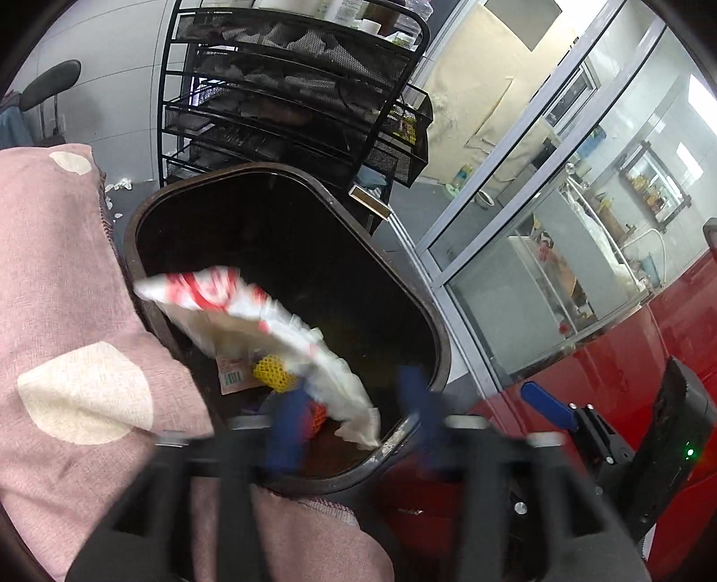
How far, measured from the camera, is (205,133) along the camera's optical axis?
43.4 centimetres

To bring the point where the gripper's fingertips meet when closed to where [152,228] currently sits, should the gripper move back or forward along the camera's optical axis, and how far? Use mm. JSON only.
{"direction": "forward", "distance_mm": 62}

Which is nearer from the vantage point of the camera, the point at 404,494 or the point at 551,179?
the point at 404,494

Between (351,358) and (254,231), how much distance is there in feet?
0.676

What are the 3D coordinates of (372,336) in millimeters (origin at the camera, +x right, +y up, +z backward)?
(14, -40, -307)

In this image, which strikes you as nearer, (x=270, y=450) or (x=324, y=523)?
(x=270, y=450)

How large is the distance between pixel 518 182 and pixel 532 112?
29.3 centimetres

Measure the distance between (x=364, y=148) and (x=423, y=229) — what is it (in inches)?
42.45

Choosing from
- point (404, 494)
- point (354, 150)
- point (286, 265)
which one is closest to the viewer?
point (286, 265)

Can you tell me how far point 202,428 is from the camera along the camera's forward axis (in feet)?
0.329

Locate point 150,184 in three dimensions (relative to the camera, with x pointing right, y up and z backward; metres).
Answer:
(-0.958, 0.537, -0.907)

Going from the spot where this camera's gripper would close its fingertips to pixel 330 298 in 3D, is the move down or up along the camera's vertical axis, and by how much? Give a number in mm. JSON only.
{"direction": "up", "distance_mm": 38}

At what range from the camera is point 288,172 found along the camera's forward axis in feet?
0.898

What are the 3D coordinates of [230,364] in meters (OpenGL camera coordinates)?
(-0.212, -0.105, -0.409)

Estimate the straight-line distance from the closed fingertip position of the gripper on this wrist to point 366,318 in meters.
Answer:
0.172

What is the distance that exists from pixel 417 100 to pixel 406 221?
0.862 m

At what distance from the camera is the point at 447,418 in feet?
0.278

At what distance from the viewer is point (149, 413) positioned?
8.2cm

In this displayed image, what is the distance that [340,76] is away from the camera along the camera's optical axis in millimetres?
325

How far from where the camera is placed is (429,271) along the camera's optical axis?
1.220 m

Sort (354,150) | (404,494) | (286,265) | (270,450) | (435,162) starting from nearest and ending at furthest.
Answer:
(270,450) < (286,265) < (354,150) < (404,494) < (435,162)

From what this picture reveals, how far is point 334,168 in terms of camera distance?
1.542 feet

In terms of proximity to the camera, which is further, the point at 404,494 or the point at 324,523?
the point at 404,494

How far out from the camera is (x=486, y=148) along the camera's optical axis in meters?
1.560

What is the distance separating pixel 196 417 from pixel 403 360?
0.690 feet

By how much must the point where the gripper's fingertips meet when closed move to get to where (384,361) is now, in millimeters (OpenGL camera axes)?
(28, -33, -170)

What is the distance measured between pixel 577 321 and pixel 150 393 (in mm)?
1033
